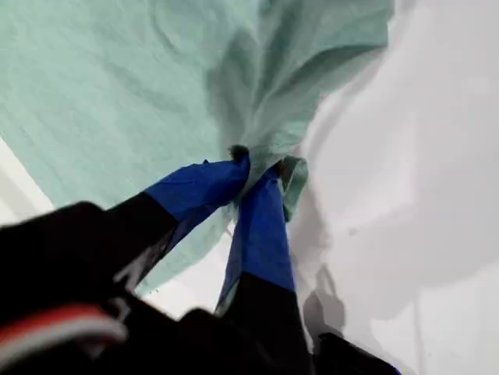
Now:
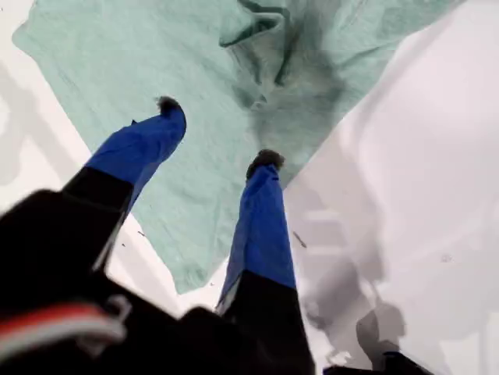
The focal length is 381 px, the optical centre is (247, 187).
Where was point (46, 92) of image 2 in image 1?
out of view
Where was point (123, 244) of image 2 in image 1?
hidden
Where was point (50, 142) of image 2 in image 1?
out of view
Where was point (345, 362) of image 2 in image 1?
hidden
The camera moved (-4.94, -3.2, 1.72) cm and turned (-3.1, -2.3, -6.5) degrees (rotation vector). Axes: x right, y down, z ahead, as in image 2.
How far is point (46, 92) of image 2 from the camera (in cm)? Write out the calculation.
Same point in image 1: out of view, so can't triangulate
Depth ≈ 35.7 cm
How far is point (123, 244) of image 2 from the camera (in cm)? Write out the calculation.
Same point in image 1: hidden, so can't triangulate
Depth ≈ 40.0 cm
